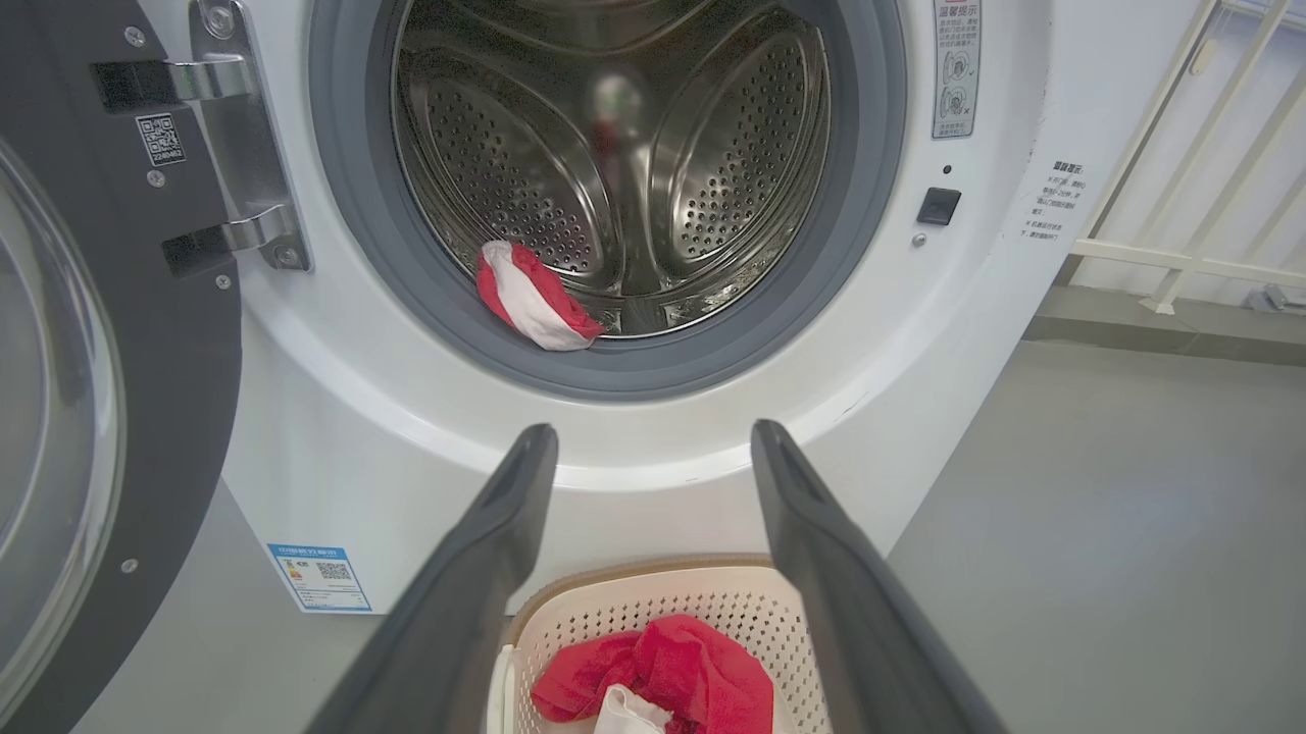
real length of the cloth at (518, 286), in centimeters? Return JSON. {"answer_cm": 11}
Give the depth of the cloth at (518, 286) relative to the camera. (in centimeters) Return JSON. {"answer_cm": 37}
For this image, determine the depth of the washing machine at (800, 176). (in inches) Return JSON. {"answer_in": 13}
